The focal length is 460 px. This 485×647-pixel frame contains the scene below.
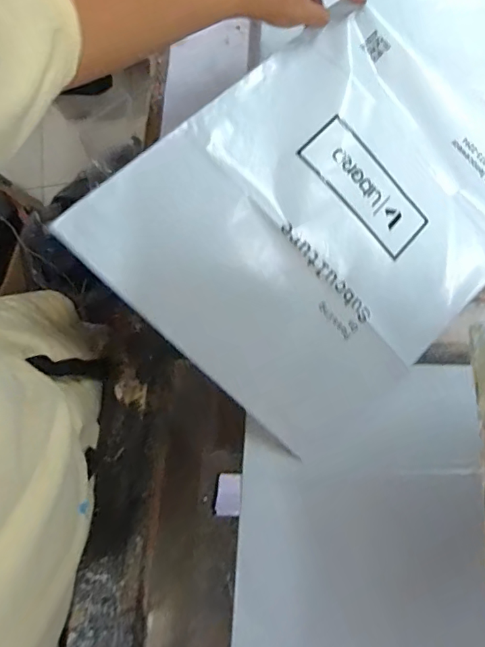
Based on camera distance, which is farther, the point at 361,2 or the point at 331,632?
the point at 331,632

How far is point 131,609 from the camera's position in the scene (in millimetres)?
615

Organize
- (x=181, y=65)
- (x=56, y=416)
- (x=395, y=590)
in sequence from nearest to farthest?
(x=56, y=416) → (x=395, y=590) → (x=181, y=65)

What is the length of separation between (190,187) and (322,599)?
0.484 meters

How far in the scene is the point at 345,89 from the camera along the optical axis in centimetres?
49.9

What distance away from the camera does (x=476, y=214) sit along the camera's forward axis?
0.531m

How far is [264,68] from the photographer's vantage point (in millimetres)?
499

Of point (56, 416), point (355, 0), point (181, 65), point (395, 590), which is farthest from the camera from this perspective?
point (181, 65)

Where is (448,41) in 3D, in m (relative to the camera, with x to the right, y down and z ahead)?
(0.298, -0.410, 0.557)

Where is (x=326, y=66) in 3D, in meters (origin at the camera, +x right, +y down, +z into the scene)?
(0.102, -0.314, 0.496)

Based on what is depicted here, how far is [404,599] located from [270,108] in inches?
22.77

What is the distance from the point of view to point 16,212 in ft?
4.478

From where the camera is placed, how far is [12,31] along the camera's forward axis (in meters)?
0.289

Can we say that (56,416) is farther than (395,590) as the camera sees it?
No

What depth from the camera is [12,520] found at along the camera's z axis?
0.336 m

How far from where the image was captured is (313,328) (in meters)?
0.543

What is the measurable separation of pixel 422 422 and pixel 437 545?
0.130 metres

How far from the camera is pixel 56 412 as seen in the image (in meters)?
0.418

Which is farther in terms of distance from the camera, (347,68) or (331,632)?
(331,632)

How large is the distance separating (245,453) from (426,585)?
24.9 cm

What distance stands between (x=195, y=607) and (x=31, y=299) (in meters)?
0.407

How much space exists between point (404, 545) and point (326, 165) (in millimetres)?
454

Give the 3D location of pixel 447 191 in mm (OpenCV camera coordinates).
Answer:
(264, -170, 531)
